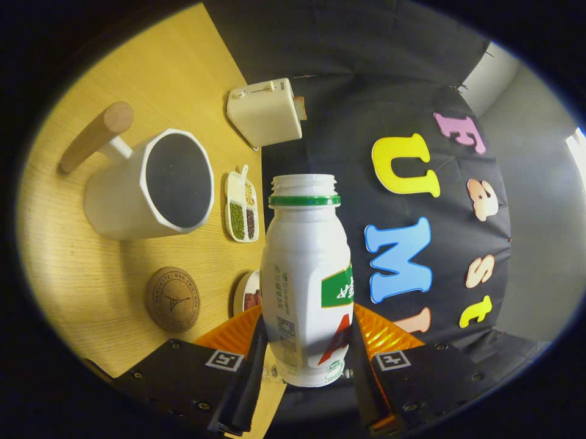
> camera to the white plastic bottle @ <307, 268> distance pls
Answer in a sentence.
The camera is 8.9 cm from the white plastic bottle @ <307, 268>.
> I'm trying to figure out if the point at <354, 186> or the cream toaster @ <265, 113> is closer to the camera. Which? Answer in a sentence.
The cream toaster @ <265, 113> is in front.
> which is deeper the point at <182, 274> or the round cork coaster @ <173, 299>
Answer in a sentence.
The point at <182, 274> is further.
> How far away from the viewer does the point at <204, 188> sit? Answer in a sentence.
It's roughly 16.0 cm from the lens.
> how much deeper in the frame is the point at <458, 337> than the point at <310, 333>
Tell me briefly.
45.5 cm behind.
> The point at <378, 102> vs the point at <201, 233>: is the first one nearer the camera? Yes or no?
no
